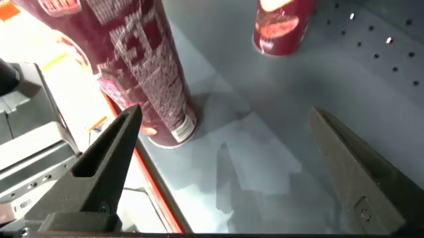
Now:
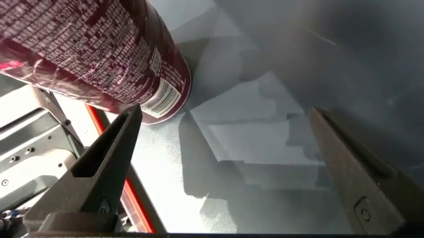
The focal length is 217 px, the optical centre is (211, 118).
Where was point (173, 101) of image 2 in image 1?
[189, 131]
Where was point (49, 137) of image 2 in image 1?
[65, 166]
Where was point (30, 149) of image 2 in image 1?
[47, 176]
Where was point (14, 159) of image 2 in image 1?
[33, 185]
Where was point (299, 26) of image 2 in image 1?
[268, 87]
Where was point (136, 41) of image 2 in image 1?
[180, 94]
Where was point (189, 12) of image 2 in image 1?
[198, 75]
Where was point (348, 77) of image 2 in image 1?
[298, 118]
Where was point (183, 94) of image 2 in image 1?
[194, 128]
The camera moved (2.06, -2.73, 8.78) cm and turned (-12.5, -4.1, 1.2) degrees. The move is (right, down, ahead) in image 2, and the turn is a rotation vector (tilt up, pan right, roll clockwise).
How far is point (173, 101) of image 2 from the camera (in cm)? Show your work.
In image 1: (189, 131)
Lens distortion: small
With the camera's turn undone = (189, 131) rotated by (12.5, 4.1, -1.2) degrees = (204, 84)
Shift in x = 204 - 173 = 31 px
Pixels from centre = 204 - 211 = -7 px
Depth = (focal length × move right - pixels from centre × move ahead) / shift = (217 × 2.06 - (-7) × 8.78) / 31 = (447.02 - (-61.46)) / 31 = 508.48 / 31 = 16.4 cm
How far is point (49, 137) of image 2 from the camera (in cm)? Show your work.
In image 1: (65, 166)
Lens distortion: small
With the camera's turn undone = (65, 166) rotated by (12.5, 4.1, -1.2) degrees = (90, 120)
Shift in x = 90 - 49 = 41 px
Pixels from centre = 90 - 211 = -121 px
Depth = (focal length × move right - pixels from centre × move ahead) / shift = (217 × 2.06 - (-121) × 8.78) / 41 = (447.02 - (-1062.38)) / 41 = 1509.4 / 41 = 36.8 cm
